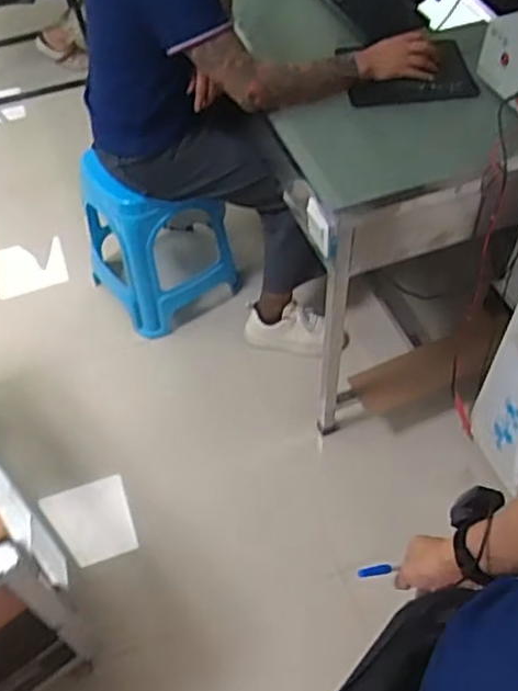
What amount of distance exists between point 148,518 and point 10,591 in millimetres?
800

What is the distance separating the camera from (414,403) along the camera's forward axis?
5.584 feet

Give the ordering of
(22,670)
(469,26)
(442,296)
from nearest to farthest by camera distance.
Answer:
(22,670) → (442,296) → (469,26)

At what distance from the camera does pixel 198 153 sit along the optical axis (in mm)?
1497

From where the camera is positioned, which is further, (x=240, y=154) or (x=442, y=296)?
(x=442, y=296)

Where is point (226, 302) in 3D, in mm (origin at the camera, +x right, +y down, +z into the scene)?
(-93, -124, 2001)

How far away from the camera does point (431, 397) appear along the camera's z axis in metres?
1.720

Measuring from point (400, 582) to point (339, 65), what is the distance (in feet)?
3.259

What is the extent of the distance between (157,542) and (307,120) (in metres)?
1.116

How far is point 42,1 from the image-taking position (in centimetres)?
239.0

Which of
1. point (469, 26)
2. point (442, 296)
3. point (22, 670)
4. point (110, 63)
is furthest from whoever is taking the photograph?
point (469, 26)

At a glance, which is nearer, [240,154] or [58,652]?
[58,652]

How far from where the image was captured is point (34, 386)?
70.64 inches

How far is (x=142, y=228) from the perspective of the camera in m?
1.706

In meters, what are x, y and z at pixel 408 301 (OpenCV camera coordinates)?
(0.361, -0.106, 1.667)

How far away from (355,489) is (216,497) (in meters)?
0.362

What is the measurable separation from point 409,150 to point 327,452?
78.1 centimetres

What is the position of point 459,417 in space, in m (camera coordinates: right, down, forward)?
(0.500, 0.180, 1.729)

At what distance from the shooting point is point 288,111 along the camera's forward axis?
1.337 m

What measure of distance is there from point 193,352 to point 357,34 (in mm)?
908

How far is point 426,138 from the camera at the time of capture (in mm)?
1398

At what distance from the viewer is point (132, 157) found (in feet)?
5.152

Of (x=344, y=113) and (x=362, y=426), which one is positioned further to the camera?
(x=362, y=426)
